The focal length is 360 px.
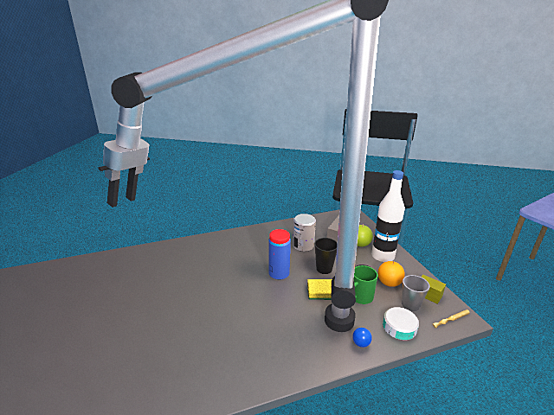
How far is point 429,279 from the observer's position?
1038 millimetres

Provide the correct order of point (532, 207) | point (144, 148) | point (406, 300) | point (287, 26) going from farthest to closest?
1. point (532, 207)
2. point (406, 300)
3. point (144, 148)
4. point (287, 26)

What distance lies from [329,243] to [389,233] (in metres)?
0.19

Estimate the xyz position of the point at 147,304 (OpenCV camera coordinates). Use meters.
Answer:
(-0.359, 0.270, 1.008)

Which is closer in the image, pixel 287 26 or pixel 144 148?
pixel 287 26

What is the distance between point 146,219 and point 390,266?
2095 mm

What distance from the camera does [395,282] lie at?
104.5cm

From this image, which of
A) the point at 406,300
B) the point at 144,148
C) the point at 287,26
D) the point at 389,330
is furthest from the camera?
the point at 406,300

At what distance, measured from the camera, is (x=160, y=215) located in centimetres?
274.4

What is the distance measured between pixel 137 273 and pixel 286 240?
18.84 inches

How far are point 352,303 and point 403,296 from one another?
19.5cm

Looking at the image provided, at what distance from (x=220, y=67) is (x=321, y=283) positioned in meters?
0.65

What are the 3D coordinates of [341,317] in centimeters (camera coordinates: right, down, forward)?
(16.3, 28.0, 92.1)

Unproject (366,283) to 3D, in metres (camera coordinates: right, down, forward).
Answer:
(0.241, 0.204, 0.980)

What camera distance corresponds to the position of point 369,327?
3.096ft

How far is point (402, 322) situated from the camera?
2.990 feet

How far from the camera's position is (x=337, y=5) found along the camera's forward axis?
596mm

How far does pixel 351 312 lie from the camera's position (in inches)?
37.05

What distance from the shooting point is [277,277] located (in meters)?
1.09

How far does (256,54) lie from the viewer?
25.84 inches

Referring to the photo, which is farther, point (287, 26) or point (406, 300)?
point (406, 300)

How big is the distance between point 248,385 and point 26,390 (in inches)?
18.79
